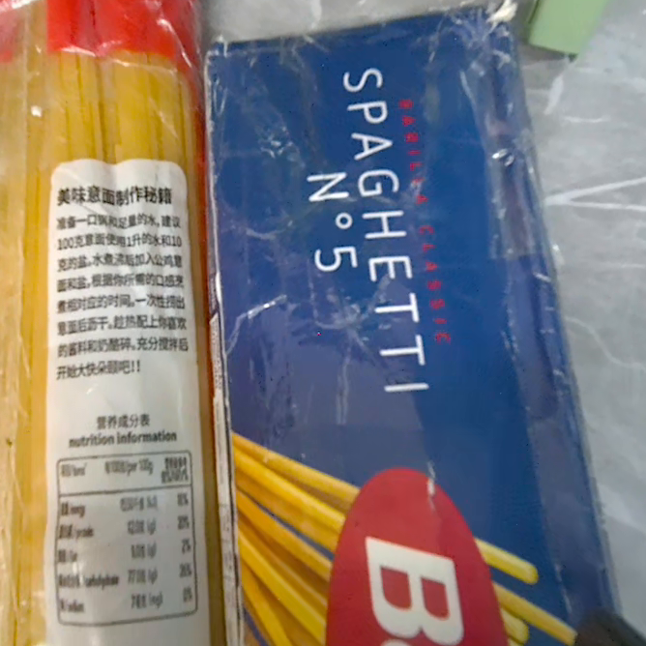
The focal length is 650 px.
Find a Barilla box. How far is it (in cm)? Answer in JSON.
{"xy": [416, 514], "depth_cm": 11.6}
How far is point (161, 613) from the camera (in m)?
0.13
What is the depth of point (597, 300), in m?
0.16
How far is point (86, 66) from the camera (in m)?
0.16
